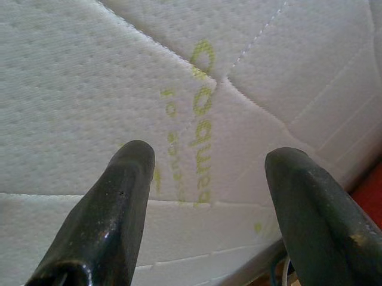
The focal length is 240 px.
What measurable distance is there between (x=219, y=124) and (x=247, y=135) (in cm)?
3.6

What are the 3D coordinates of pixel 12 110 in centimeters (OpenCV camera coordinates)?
(-8.1, -1.5, 10.6)

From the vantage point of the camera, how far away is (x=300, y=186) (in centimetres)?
7.2

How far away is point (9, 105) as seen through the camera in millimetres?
104

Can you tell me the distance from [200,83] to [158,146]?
1.98 inches

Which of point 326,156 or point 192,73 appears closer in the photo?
point 192,73

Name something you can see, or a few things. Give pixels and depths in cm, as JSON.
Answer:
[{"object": "mattress", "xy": [89, 77], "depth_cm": 11.2}]

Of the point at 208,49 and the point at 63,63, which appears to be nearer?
the point at 63,63

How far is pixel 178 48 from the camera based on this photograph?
12.3 cm

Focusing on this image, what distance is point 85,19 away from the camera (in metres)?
0.097

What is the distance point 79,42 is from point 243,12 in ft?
0.275

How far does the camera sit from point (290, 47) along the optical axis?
6.21 inches

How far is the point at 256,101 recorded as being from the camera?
0.176m

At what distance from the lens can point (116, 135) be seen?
5.48 inches

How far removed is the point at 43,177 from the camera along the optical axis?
0.444ft

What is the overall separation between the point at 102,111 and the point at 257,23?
99 mm

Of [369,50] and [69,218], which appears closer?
[69,218]

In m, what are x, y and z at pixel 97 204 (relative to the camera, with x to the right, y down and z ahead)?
(-0.024, 0.016, 0.061)
